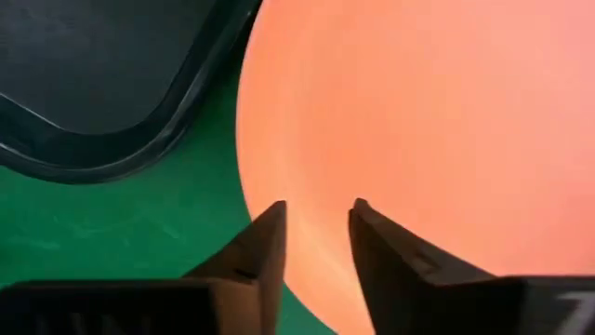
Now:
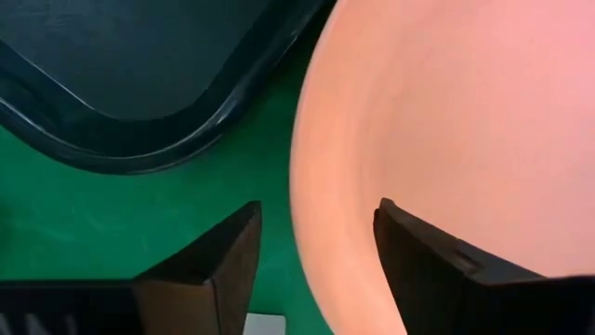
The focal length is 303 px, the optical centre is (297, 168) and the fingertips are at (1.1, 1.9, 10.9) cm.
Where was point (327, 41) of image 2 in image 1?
[255, 41]
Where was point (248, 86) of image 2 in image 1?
[201, 85]
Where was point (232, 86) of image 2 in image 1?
[187, 88]
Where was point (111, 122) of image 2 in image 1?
[81, 138]
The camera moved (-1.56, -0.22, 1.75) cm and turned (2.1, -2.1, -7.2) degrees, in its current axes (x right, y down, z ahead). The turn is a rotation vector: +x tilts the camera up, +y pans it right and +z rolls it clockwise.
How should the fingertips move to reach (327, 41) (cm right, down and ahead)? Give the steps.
Same point in image 1: (255, 41)
Lens distortion: small
Without the rotation = (255, 41) rotated by (-2.1, 2.1, 7.2) degrees = (282, 51)
Parallax in x = 282 − 327 = -45 px
Pixels from centre = 282 − 297 = -15 px
Depth = (focal length × move right − pixels from centre × move ahead) / parallax = (303 × (-1.56) − (-15) × 1.75) / (-45) = (-472.68 − (-26.25)) / (-45) = -446.43 / (-45) = 9.9 cm
Right of the camera = (x − centre x) × depth / focal length = (327 − 297) × 9.9 / 303 = 1.0 cm
Down from the camera = (y − centre y) × depth / focal length = (41 − 168) × 9.9 / 303 = -4.1 cm
From the fingertips = (right, down, depth) − fingertips = (1.0, -4.1, 9.9) − (1.1, 1.9, 10.9) = (-0.1, -6.0, -1.0) cm
Between the fingers? no
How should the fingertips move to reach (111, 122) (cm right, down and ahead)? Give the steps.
Same point in image 1: (81, 138)
Lens distortion: small
Without the rotation = (81, 138) rotated by (-2.1, 2.1, 7.2) degrees = (103, 124)
Parallax in x = 103 − 111 = -8 px, too small to triangulate
Estimated depth ≈ 14.7 cm
Right of the camera = (x − centre x) × depth / focal length = (111 − 297) × 14.7 / 303 = -9.0 cm
Down from the camera = (y − centre y) × depth / focal length = (122 − 168) × 14.7 / 303 = -2.2 cm
From the fingertips = (right, down, depth) − fingertips = (-9.0, -2.2, 14.7) − (1.1, 1.9, 10.9) = (-10.1, -4.1, 3.8) cm
Between the fingers? no
